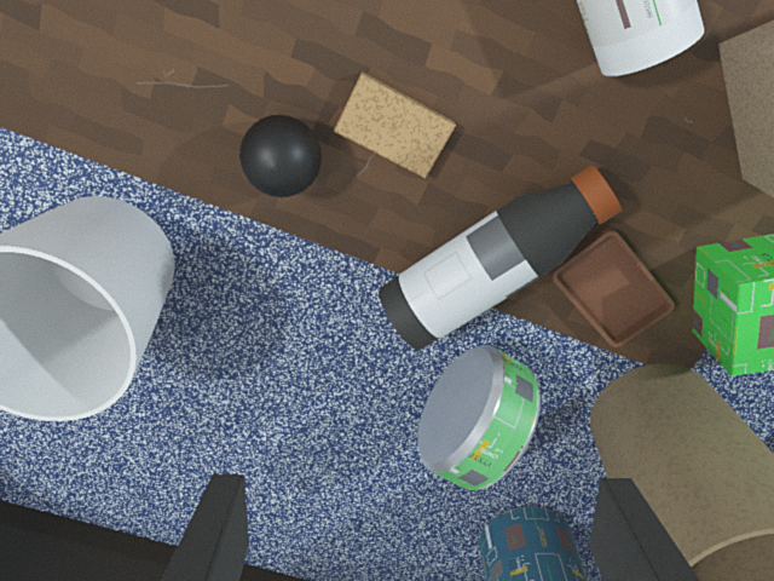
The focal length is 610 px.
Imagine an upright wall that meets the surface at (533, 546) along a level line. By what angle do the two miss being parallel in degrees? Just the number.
0
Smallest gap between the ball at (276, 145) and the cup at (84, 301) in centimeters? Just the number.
6.9
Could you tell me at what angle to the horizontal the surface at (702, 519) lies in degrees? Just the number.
89
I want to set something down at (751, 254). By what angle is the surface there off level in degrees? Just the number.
90
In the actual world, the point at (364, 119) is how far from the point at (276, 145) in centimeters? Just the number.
5.2
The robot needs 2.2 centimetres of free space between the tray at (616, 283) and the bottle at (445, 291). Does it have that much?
No
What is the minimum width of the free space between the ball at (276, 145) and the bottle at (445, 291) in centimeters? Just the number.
7.4
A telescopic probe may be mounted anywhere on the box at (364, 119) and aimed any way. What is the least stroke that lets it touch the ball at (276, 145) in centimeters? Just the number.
1.0
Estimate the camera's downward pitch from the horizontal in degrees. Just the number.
62
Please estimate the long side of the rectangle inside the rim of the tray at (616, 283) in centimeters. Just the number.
6.8
